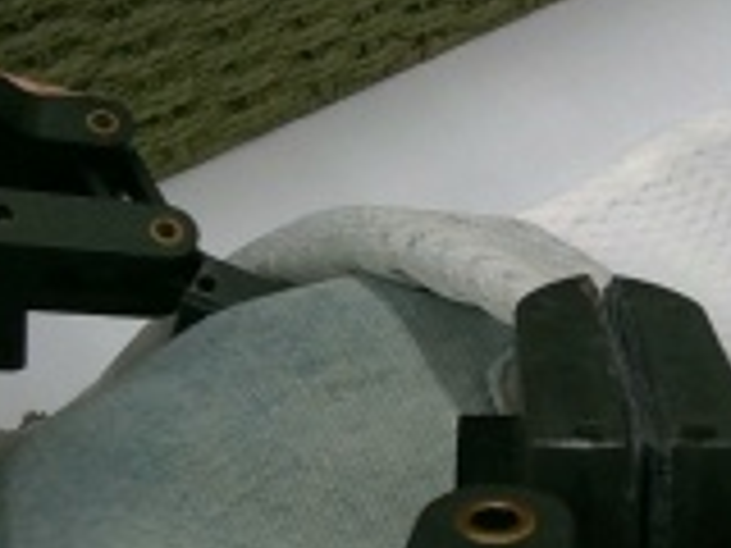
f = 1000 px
[request] Is the point at (75, 43) out past 20 cm from the camera? (Y/N)
[reply] Y
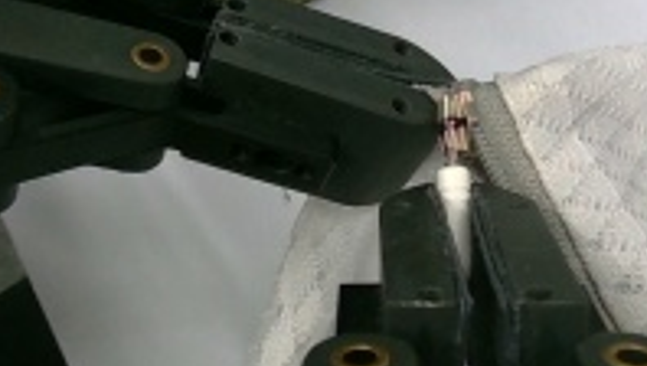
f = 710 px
[request] Is the point at (495, 200) out past 17 cm from the camera? (Y/N)
[reply] N
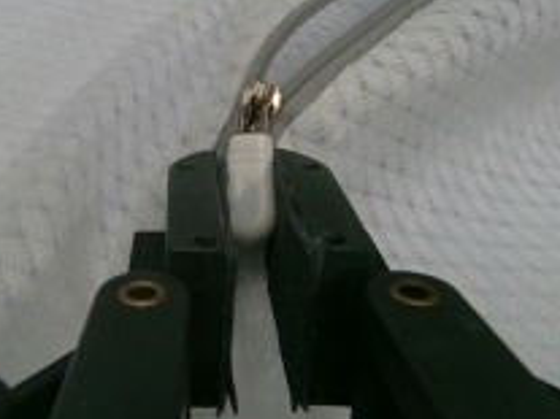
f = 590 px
[request] Is the point at (147, 182) out past 6 cm from the camera? (Y/N)
[reply] Y
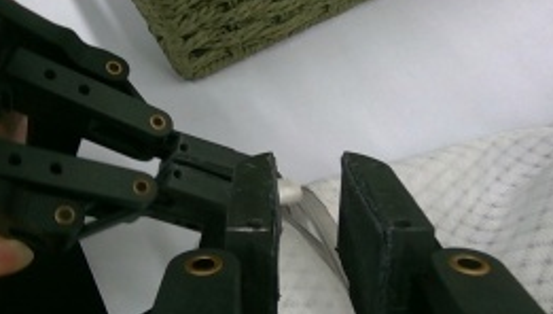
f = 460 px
[request] Is the point at (170, 62) out past 50 cm from the camera? (Y/N)
[reply] N
